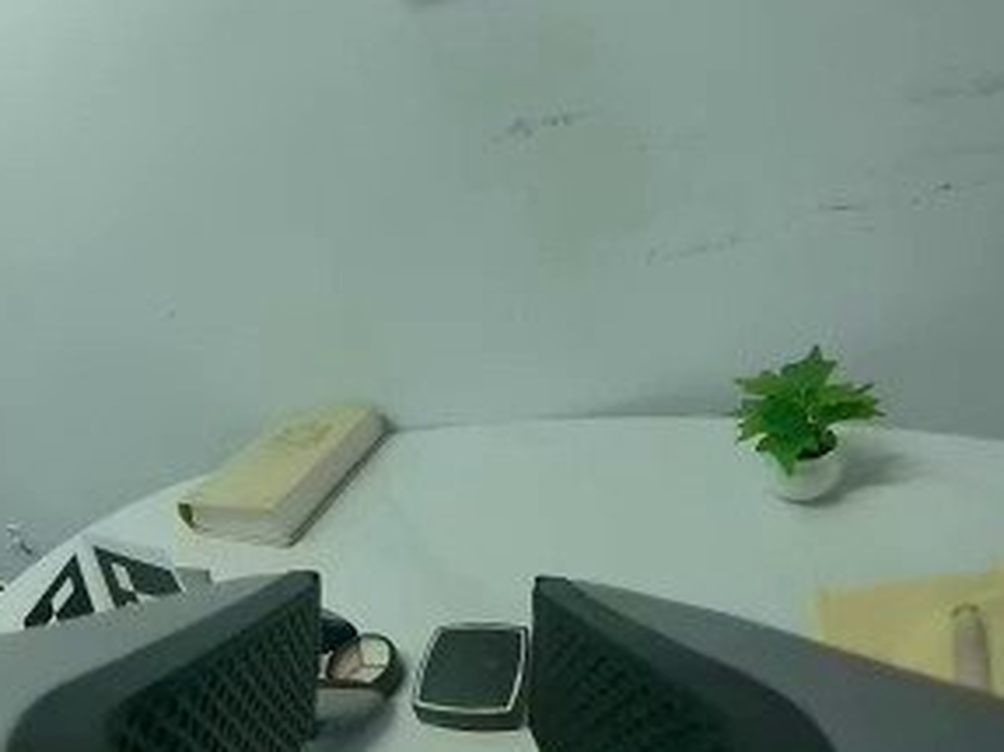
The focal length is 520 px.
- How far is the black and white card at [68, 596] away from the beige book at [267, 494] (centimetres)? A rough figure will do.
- 31 centimetres.
